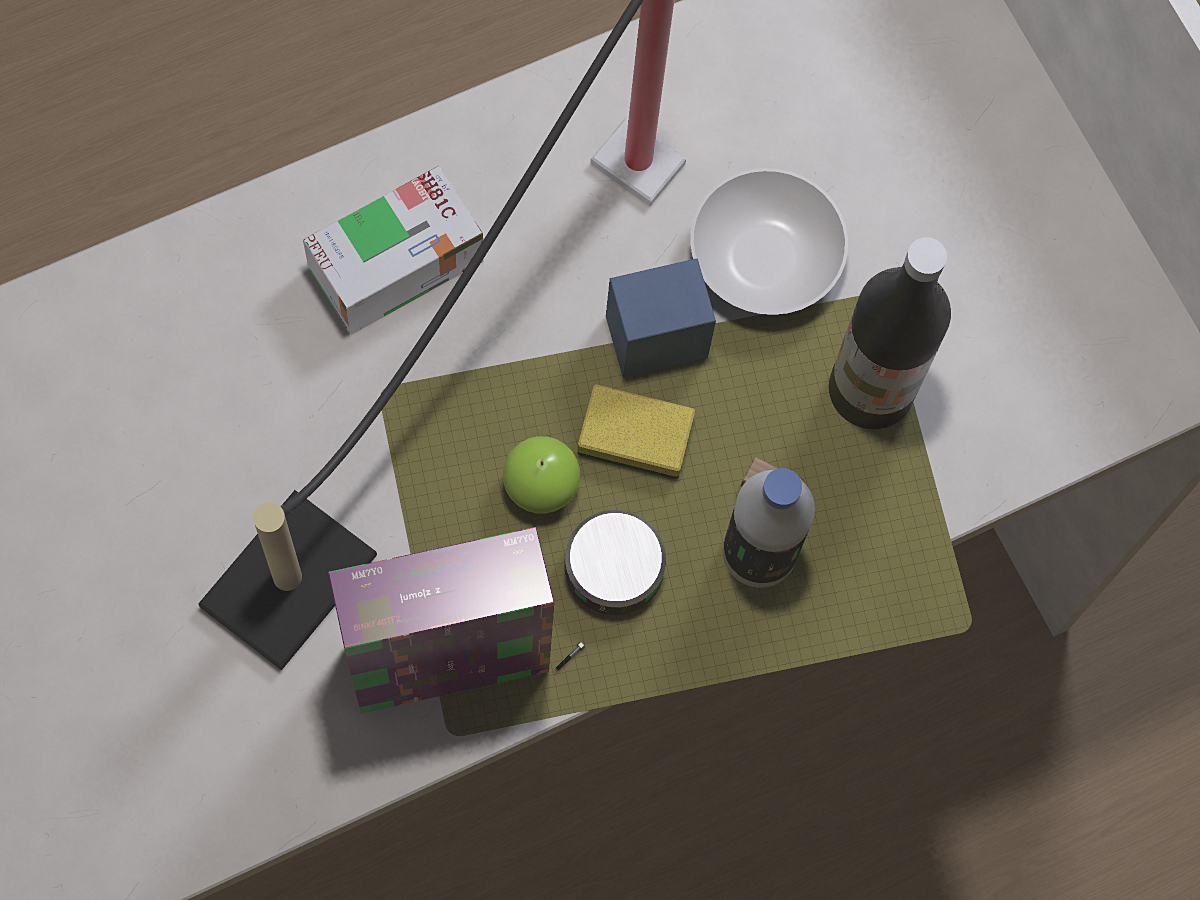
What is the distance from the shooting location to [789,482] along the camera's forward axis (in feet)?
6.40

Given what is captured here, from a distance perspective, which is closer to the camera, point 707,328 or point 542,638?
point 542,638

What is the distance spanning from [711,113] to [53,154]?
1.16 metres

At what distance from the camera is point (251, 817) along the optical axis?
2040 mm

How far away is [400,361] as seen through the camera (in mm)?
2169

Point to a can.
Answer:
(614,562)

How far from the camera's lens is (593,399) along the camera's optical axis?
2137mm

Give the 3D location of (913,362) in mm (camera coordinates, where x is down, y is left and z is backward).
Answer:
(-71, -253, -2009)

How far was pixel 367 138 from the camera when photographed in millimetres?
2234

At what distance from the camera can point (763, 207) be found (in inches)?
87.26

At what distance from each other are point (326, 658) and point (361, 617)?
235 millimetres

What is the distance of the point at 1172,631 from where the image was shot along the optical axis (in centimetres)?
296.2

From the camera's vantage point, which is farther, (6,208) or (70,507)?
(6,208)

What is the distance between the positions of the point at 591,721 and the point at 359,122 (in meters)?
0.82

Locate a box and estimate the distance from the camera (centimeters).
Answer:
(445, 619), 186.2 centimeters

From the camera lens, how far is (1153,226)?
2.20 meters

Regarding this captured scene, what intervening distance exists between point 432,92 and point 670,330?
114.7cm

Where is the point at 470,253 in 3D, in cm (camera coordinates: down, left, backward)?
(-17.1, 11.3, -216.5)
